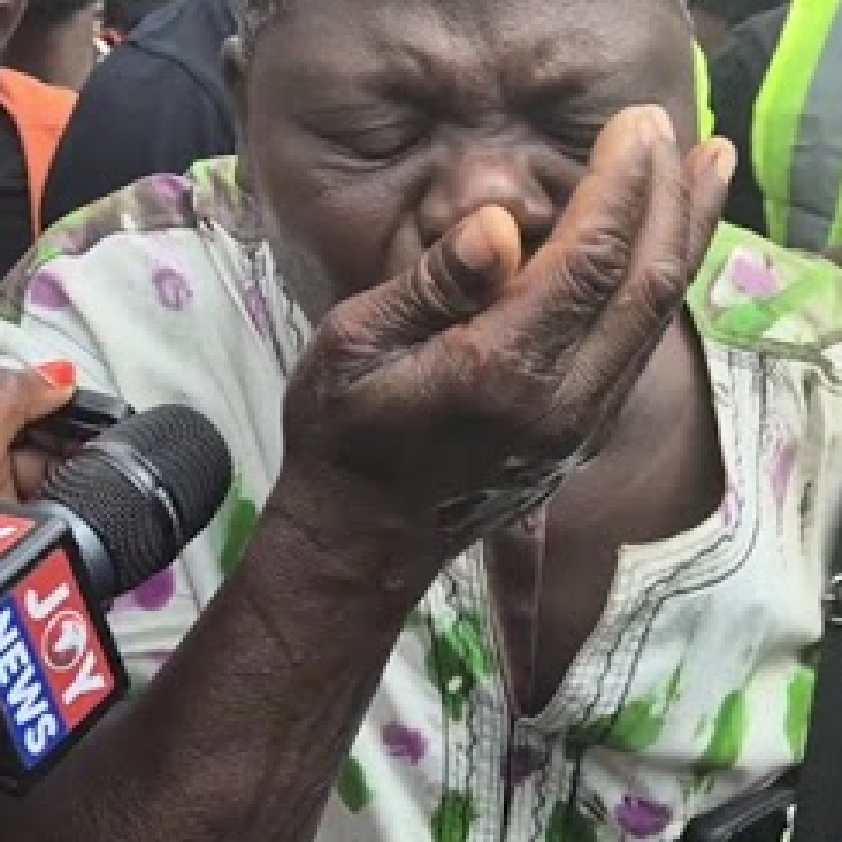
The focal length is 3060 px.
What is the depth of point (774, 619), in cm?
126.6
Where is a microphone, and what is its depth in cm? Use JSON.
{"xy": [8, 605], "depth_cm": 103.7}
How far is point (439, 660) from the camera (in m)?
1.262
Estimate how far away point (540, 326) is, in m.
1.065
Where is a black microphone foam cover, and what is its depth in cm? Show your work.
Position in the image: (146, 488)
Edges: (98, 536), (212, 426)
Span in the image = √((212 − 98)² + (536 − 426)²) = 158 px
Actual span ≈ 5.8 cm
Distance from the camera = focal length × actual span ÷ span in the image = 3060 × 5.8 ÷ 158 = 112.3 cm
